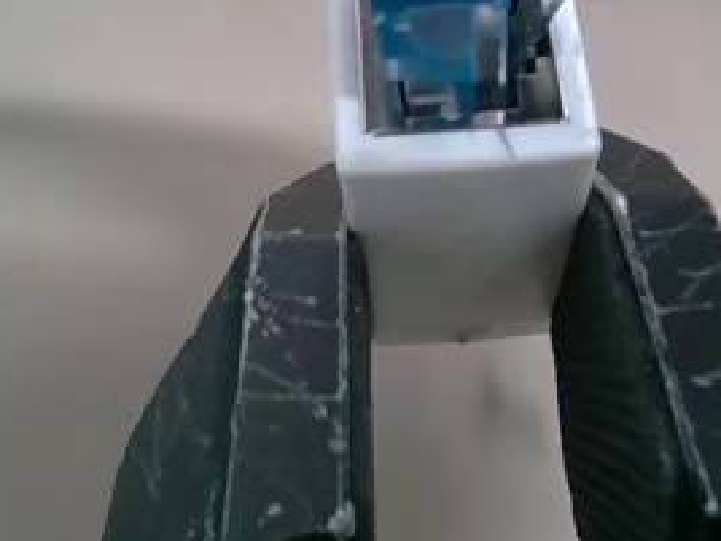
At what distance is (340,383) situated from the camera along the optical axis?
67mm

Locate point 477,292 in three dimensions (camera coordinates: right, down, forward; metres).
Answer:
(0.010, 0.002, 0.088)

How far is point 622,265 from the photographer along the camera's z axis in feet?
0.24

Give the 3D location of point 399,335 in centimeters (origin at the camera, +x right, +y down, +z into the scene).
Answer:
(0.3, 0.5, 9.3)

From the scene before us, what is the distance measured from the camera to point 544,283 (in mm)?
88

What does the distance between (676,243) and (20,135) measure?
0.268 ft

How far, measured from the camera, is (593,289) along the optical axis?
0.253ft

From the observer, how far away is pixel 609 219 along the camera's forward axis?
2.99 inches

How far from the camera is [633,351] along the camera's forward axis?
6.8cm

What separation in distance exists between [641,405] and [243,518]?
0.02m

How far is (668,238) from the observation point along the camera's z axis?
0.241ft

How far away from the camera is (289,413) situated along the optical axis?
0.07m

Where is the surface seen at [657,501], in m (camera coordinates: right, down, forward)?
(0.017, 0.013, 0.064)

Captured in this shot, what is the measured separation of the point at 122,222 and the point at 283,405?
60mm

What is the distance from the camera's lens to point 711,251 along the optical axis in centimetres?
7.2
